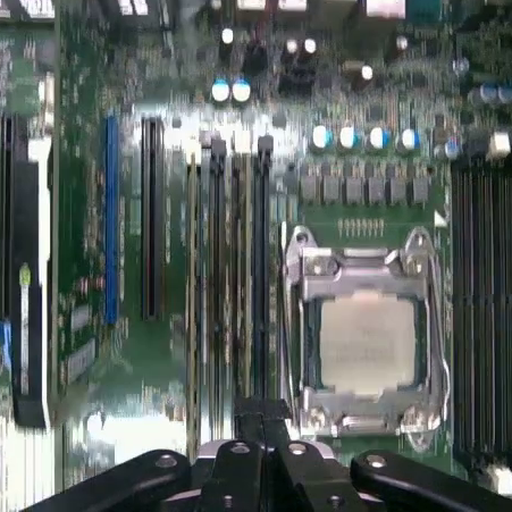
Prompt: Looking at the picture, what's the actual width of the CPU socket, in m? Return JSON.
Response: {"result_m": 0.07}

